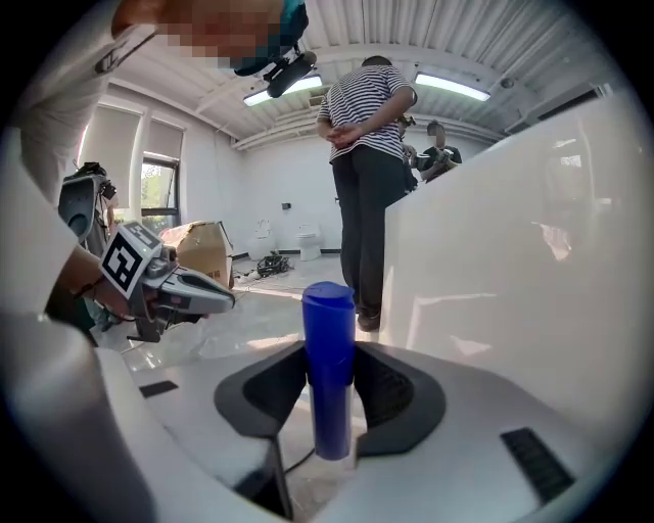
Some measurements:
Q: How far back from the lens is the blue bottle seen at (329, 358) (m)?
A: 0.08 m
Q: In terms of distance from the camera, does the spot at pixel (318, 183) exceed the spot at pixel (416, 325)?
A: Yep
Q: The blue bottle seen at (329, 358) and the spot at pixel (239, 234): distance (m)?
A: 3.73 m
Q: Depth estimate for the spot at pixel (270, 176), please. I need it in m.
A: 2.94 m
Q: Estimate depth: the spot at pixel (272, 284). I need it in m.
A: 1.49 m
Q: What is the direct line distance between the spot at pixel (310, 246) and the spot at pixel (275, 126) (m)?
A: 2.49 m
Q: When you look at this photo, can you tell me which of the two, the spot at pixel (239, 234) or the spot at pixel (310, 246), is positioned farther away from the camera that took it?
A: The spot at pixel (239, 234)
Q: So how far is the spot at pixel (270, 176) from the spot at pixel (416, 325) (m)?
A: 3.69 m
